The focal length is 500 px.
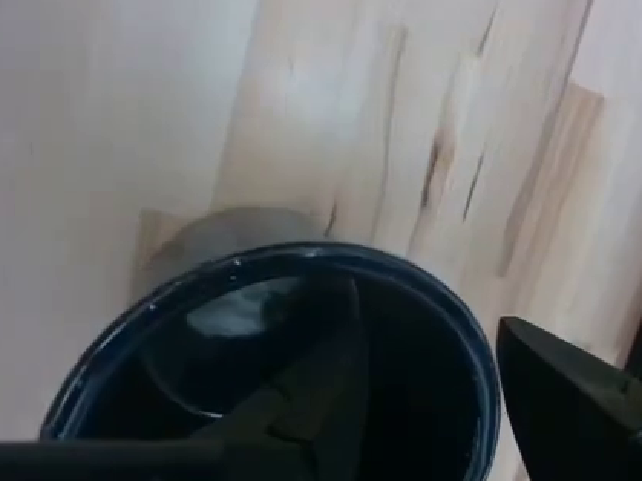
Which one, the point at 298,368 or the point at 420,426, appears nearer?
the point at 298,368

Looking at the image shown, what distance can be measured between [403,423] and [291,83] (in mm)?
120

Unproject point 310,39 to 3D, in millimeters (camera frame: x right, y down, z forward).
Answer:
(-3, -71, 176)

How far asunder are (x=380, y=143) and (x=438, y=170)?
0.028 meters

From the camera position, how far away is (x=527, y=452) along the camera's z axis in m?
0.084

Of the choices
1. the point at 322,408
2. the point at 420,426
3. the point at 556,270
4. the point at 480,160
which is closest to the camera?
the point at 322,408

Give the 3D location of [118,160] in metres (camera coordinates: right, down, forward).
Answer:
(-0.065, -0.026, 0.171)

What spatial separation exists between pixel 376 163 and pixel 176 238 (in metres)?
0.078

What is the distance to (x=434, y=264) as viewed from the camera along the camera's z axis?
0.683 ft

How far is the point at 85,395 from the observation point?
96mm

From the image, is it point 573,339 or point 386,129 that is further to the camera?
point 573,339

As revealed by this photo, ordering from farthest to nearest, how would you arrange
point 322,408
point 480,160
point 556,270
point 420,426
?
point 556,270, point 480,160, point 420,426, point 322,408

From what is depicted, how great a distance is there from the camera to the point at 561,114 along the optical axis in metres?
0.207

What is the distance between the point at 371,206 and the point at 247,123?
56mm

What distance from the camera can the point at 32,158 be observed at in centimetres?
16.5

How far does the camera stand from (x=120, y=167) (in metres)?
0.172

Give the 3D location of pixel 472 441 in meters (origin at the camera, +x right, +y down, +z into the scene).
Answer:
(0.039, 0.052, 0.123)

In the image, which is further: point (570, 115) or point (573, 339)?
point (573, 339)

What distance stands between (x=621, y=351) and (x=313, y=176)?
0.636 ft

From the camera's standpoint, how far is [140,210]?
17.6 cm

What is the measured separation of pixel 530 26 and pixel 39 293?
0.208 m

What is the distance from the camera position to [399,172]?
0.195 m

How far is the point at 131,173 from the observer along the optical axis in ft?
0.567
